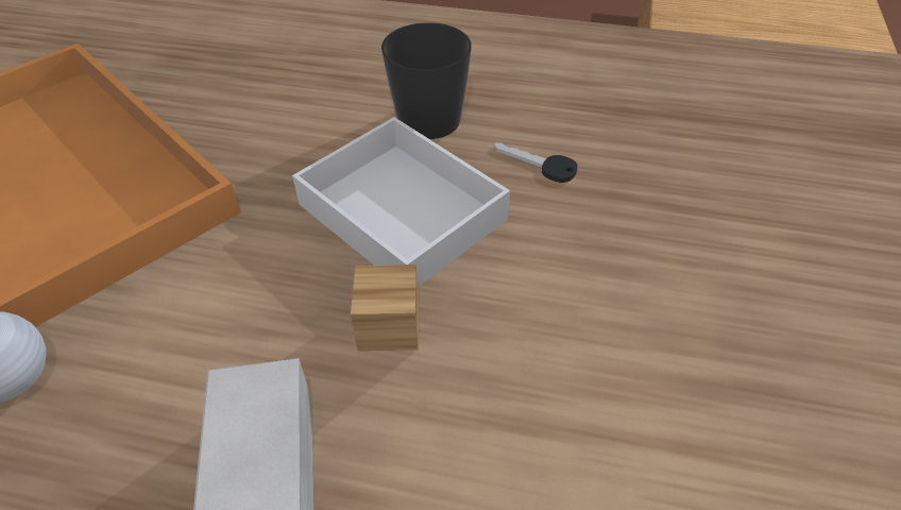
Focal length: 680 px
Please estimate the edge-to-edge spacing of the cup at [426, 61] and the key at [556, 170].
0.029 m.
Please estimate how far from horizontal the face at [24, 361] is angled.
77°.
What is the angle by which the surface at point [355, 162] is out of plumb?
0°.
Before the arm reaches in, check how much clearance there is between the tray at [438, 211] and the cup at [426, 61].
0.010 m.
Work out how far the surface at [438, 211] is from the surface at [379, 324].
0.096 m.
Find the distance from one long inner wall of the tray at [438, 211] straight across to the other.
0.070 m.
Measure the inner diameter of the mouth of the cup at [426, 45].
0.050 m.
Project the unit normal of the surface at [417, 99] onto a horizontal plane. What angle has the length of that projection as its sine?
83°.
